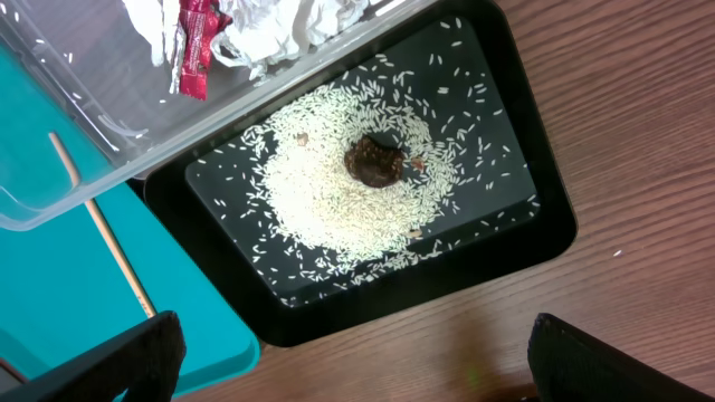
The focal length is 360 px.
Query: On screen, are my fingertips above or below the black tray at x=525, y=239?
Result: below
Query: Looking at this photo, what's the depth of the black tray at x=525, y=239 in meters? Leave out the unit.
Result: 0.28
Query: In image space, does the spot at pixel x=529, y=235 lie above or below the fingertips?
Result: above
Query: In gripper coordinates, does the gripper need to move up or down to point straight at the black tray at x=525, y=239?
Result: down
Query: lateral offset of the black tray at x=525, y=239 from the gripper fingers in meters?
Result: 0.13 to the right
